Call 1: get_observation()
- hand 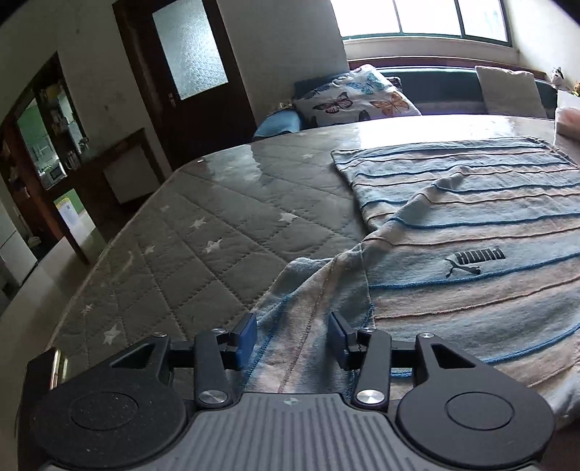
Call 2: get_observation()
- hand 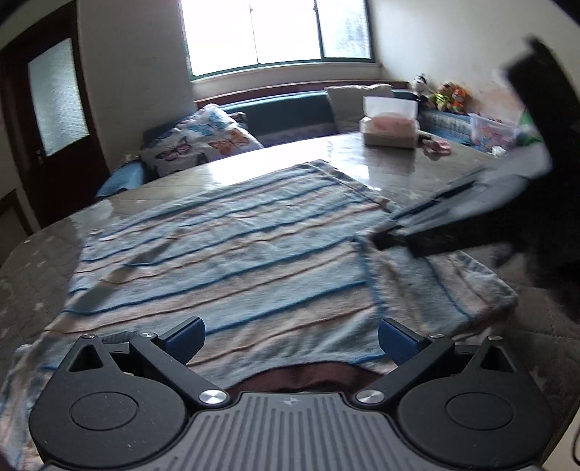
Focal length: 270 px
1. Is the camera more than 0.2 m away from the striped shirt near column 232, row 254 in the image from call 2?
Yes
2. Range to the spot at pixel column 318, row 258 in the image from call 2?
0.25 m
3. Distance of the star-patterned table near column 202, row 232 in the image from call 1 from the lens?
0.32 m
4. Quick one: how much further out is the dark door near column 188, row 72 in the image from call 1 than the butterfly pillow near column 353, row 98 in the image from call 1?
0.54 m
